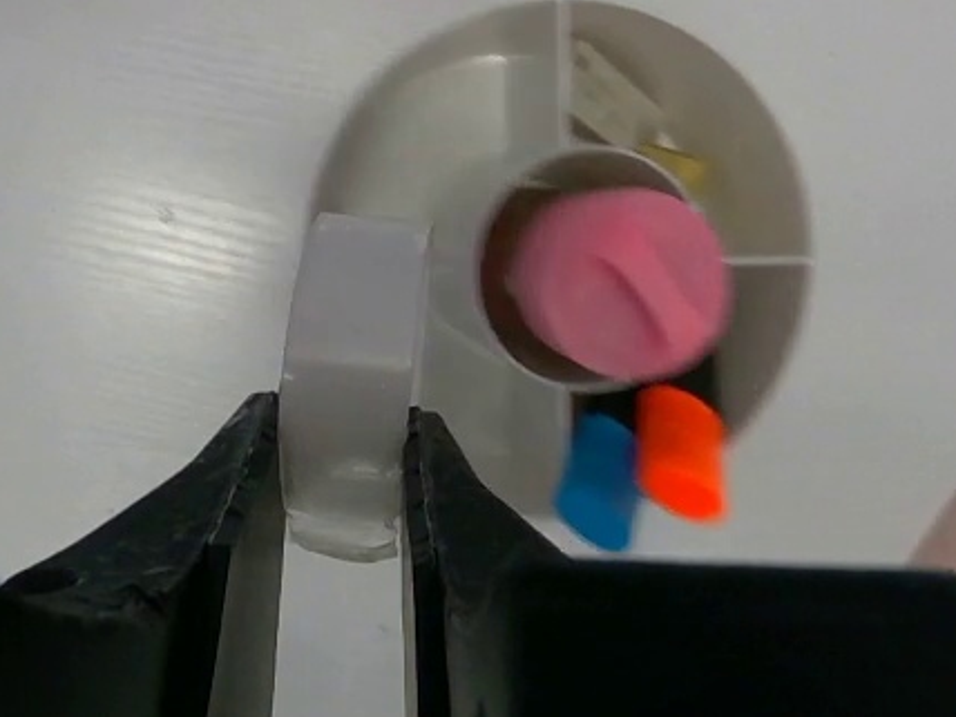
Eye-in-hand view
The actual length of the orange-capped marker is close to 3.6 cm.
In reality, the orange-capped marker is 2.4 cm wide.
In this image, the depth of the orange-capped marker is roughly 24.4 cm.
